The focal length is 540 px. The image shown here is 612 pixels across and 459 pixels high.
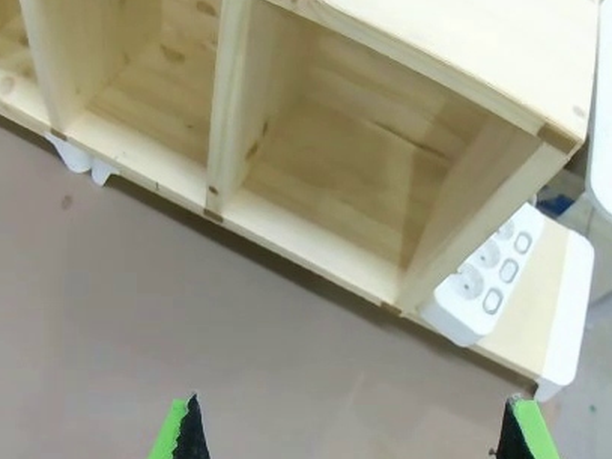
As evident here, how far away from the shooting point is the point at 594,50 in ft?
1.009

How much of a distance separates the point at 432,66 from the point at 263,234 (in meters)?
0.270

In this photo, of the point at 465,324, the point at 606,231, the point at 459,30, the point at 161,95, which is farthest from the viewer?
the point at 606,231

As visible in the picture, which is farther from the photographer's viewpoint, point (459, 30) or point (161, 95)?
point (161, 95)

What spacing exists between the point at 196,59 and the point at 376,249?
29.1 cm

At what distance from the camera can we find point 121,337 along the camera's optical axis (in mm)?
501

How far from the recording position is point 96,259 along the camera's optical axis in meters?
0.533

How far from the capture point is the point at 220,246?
0.568 meters

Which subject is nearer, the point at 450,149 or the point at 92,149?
the point at 92,149

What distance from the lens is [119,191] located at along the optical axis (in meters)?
0.575

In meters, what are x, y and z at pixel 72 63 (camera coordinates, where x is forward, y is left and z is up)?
(0.470, 0.221, 0.158)

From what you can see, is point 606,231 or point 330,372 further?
point 606,231

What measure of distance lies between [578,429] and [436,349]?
131.6 centimetres

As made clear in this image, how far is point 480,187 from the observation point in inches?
15.07

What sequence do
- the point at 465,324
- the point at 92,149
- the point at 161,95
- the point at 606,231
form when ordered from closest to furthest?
1. the point at 465,324
2. the point at 92,149
3. the point at 161,95
4. the point at 606,231

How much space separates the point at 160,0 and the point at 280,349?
1.296 ft

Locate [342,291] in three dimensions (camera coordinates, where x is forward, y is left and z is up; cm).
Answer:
(57.0, -3.8, -6.5)

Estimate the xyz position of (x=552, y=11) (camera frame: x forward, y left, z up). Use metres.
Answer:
(0.316, -0.161, 0.146)

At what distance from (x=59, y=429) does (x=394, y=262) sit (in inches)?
14.04

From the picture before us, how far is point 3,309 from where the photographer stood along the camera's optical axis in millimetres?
487

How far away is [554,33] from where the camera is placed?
0.994ft

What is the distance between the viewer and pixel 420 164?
22.69 inches

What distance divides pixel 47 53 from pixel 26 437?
0.345 m
